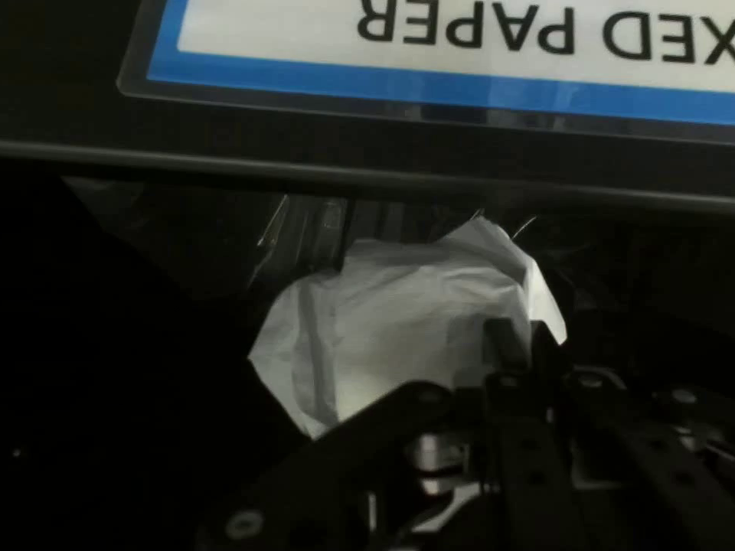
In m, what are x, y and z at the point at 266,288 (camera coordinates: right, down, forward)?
(-0.083, 0.011, 0.475)

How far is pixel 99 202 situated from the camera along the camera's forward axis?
264mm

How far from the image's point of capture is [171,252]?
336 mm

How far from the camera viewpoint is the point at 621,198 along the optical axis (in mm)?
157

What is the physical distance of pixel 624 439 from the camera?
9.1 cm

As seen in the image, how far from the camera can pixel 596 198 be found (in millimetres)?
159

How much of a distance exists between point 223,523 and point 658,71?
16.8 cm

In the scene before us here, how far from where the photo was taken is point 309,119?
0.552 feet

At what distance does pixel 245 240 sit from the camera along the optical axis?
16.28 inches

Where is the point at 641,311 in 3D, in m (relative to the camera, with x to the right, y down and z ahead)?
(0.253, 0.033, 0.498)

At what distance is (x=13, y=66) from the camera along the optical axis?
0.589 feet

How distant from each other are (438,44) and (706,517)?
0.480 ft

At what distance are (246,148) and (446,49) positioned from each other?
68mm

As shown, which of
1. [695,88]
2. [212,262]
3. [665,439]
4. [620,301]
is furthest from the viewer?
[620,301]

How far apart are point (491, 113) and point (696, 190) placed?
63mm

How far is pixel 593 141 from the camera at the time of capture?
0.160 m

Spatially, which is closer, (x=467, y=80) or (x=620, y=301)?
(x=467, y=80)

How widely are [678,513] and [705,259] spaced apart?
1.200 feet

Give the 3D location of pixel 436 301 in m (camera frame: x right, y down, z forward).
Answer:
(0.021, 0.008, 0.167)

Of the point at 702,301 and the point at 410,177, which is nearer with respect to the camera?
the point at 410,177

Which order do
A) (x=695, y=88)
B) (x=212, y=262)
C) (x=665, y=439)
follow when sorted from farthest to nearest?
(x=212, y=262), (x=695, y=88), (x=665, y=439)

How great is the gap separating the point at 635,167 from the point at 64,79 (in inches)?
6.74

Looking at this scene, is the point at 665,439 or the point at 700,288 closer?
the point at 665,439
